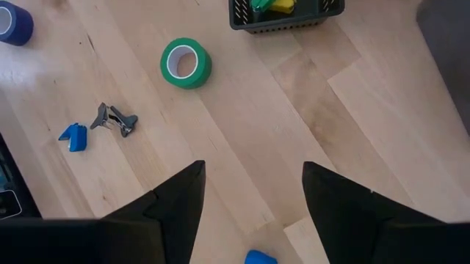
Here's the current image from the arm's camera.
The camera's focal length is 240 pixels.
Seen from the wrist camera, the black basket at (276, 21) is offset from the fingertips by 1.3 inches to the right.
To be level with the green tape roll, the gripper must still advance 8.7 inches.
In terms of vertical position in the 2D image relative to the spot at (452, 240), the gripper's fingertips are further up.
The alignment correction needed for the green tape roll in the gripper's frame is 2.9 inches to the left and 2.0 inches up.
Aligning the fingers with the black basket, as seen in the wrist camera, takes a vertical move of 3.0 inches up.
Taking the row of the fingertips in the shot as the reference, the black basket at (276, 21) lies above it.
